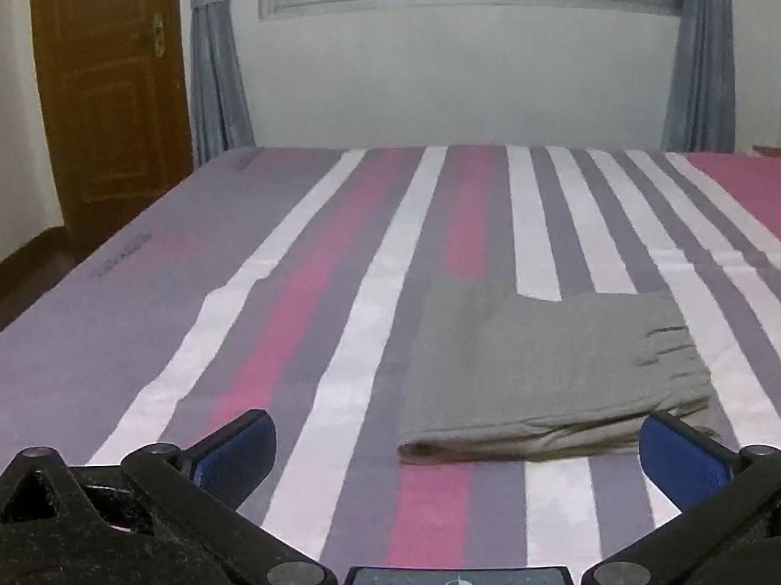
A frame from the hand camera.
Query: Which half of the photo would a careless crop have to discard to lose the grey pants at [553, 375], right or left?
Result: right
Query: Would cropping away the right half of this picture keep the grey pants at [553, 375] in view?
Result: no
